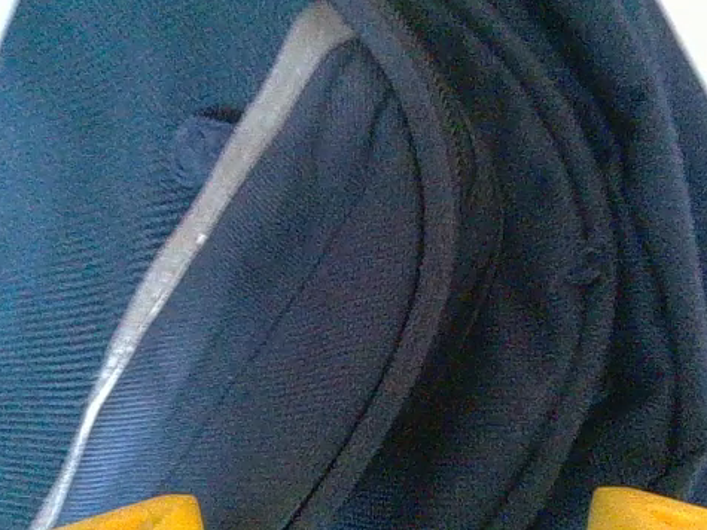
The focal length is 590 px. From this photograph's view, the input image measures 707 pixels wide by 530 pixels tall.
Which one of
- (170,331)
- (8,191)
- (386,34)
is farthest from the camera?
(8,191)

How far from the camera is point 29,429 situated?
0.150 meters

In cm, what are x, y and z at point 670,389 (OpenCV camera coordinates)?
(6.3, 2.4, 11.2)

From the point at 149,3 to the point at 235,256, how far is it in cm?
6.0

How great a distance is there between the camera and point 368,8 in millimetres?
110

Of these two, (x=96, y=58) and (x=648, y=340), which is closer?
(x=648, y=340)

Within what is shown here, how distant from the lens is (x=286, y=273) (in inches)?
4.69

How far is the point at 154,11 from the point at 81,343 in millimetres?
78

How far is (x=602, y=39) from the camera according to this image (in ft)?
0.396

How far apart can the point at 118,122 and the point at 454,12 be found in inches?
3.11

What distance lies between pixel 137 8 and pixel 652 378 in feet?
0.444

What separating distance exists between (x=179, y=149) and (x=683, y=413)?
0.384 ft

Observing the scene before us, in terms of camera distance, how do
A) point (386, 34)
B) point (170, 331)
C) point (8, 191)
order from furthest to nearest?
point (8, 191) → point (170, 331) → point (386, 34)

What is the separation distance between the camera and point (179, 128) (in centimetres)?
13.1

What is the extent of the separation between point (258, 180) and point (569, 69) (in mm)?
69

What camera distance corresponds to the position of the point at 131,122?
0.138 metres

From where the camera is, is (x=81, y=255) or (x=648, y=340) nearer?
(x=648, y=340)

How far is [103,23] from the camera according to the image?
0.463ft

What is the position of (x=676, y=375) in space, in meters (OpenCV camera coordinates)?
(0.064, 0.022, 0.112)

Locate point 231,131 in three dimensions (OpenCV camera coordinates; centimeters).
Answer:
(-2.5, -2.7, 12.4)

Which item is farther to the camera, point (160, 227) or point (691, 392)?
point (160, 227)

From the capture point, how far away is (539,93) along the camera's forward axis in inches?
4.78

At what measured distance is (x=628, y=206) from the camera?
0.394 feet
